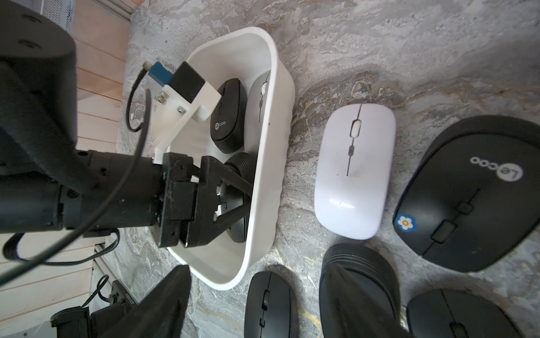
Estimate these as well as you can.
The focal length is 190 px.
The gap between the jaw tips and the grey mouse located at (258, 105) is about 17.2 cm.
The gap between the jaw tips and the black Lecoo mouse located at (229, 117) is about 18.7 cm.
The gap between the jaw tips and the white mouse located at (354, 169) is about 11.1 cm.
